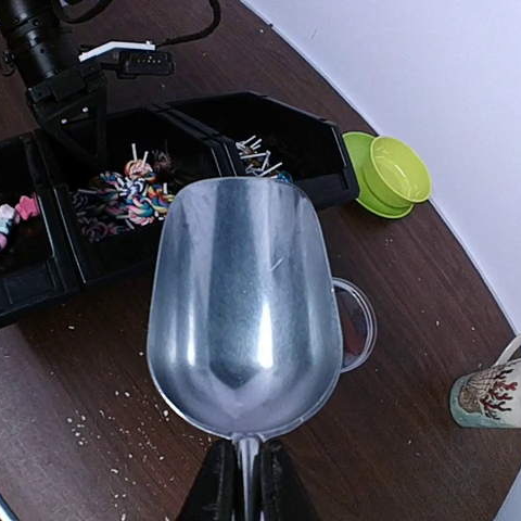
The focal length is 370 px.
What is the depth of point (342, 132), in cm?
55.1
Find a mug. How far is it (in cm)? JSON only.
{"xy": [517, 393], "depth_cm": 31.8}
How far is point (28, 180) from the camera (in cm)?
29.5
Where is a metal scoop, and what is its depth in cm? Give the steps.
Location: (244, 337)
Endpoints: (147, 340), (342, 356)
Span in the image = sqrt((342 - 147)**2 + (356 - 340)**2) = 196 px
True span ~ 5.9 cm
Depth = focal length * true span / span in the image = 370 * 5.9 / 196 = 11.1 cm
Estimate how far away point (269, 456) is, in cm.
7.9
